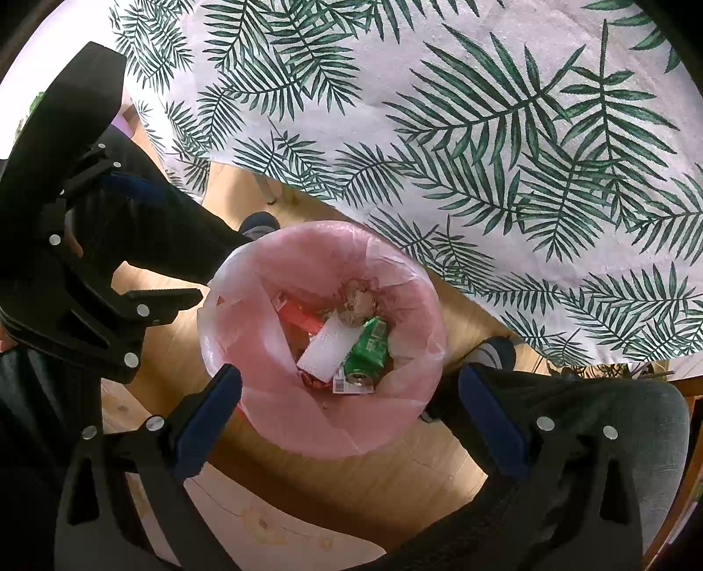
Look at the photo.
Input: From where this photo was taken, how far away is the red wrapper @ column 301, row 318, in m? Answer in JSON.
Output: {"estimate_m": 0.495}
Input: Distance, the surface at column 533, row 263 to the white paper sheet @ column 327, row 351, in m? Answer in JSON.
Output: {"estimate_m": 0.389}
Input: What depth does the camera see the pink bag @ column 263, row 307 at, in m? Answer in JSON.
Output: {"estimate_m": 0.414}
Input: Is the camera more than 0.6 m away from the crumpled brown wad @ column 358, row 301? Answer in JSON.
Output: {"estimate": false}
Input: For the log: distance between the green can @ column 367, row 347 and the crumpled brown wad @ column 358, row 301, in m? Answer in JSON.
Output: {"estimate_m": 0.106}
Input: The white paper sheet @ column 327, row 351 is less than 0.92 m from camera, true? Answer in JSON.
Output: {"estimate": true}
